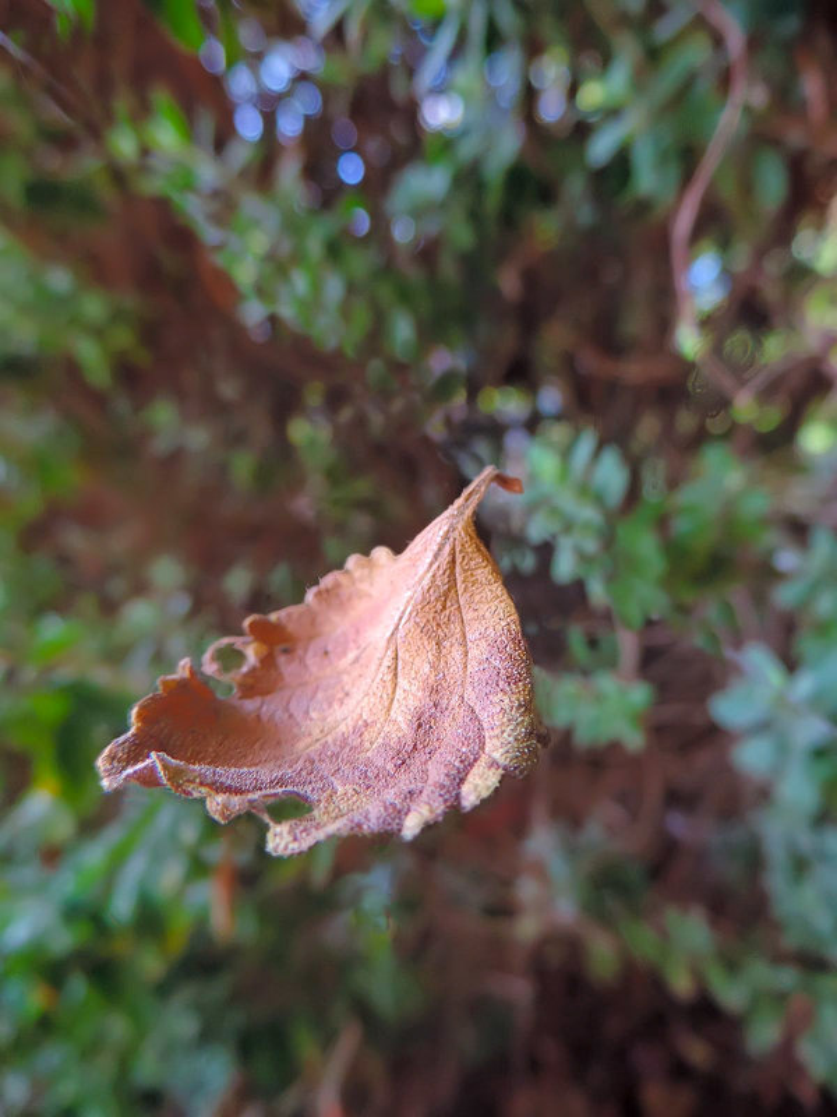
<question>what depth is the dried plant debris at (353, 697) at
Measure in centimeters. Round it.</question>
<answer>Its depth is about 9 cm.</answer>
